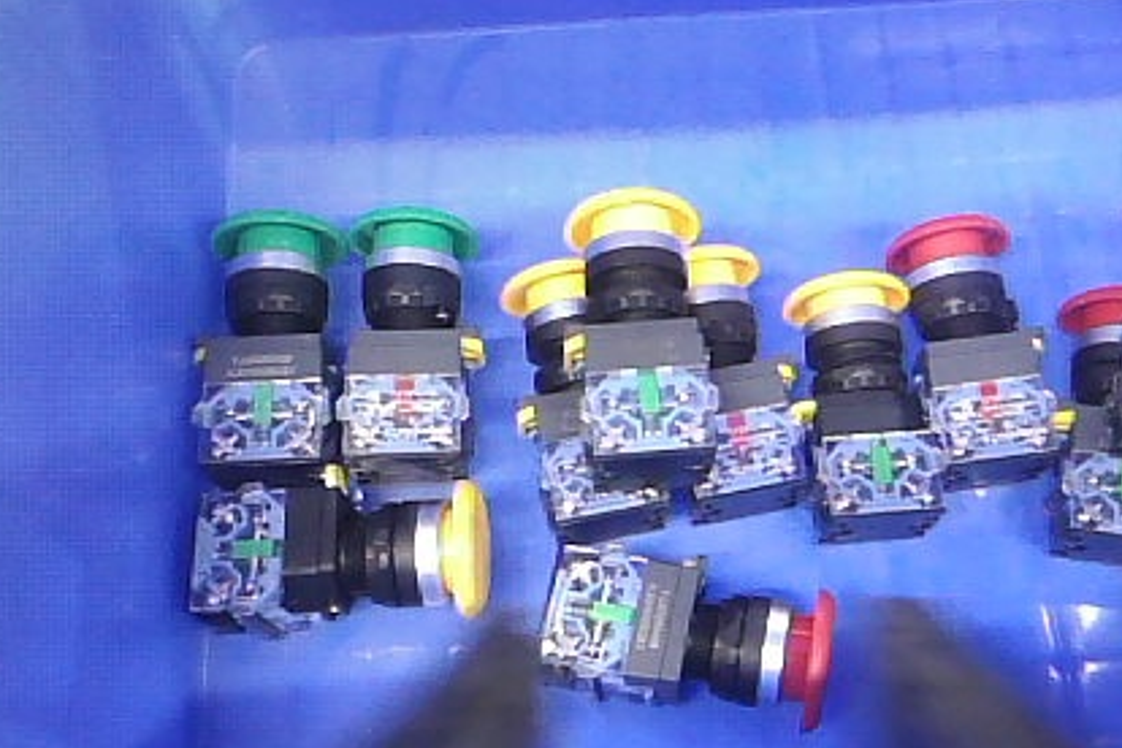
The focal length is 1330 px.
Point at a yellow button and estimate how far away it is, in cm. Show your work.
Pixel: (638, 204)
Endpoints: (566, 222), (699, 212)
Size in the image = √((699 − 566)² + (222 − 212)²) = 133 px
Real size ≈ 3.7 cm
Depth = focal length × real size ÷ size in the image = 1330 × 3.7 ÷ 133 = 37.0 cm
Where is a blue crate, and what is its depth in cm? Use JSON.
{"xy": [849, 20], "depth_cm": 46.0}
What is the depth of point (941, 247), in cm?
39.8
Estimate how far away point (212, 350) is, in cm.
37.3
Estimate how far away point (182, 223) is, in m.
0.383
